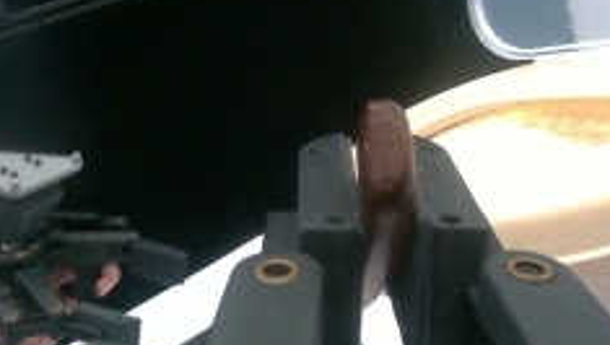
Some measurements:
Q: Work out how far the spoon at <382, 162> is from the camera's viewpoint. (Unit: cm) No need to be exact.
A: It's 9 cm away.
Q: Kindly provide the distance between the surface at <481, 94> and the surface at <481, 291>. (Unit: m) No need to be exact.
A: 0.29 m or so.
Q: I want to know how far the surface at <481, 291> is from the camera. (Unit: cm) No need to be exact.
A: Its depth is about 7 cm.
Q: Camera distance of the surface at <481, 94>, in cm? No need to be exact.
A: 35 cm, roughly.
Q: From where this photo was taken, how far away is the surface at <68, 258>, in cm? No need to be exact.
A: Maybe 39 cm.
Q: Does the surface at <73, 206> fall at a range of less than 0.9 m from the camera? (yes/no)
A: no
